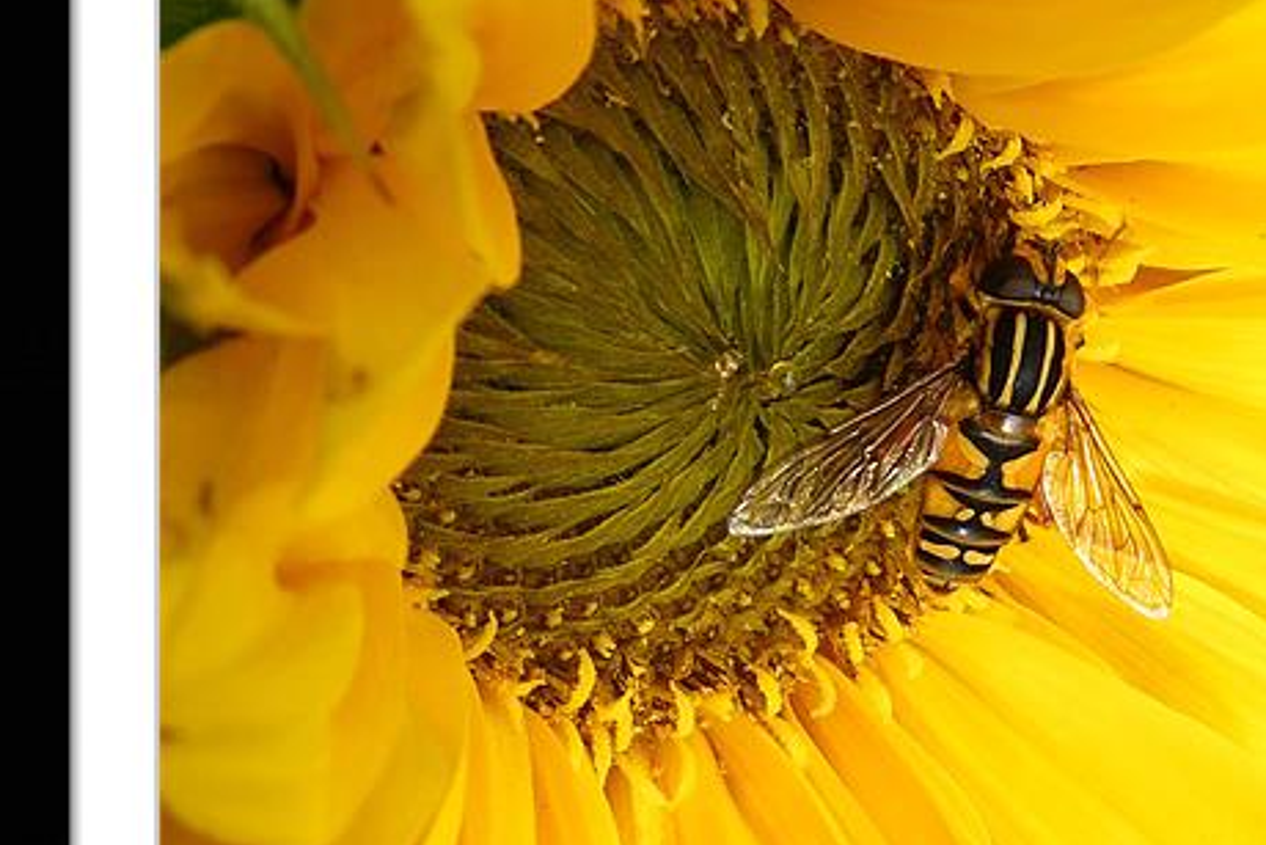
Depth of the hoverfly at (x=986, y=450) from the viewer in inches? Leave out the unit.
5
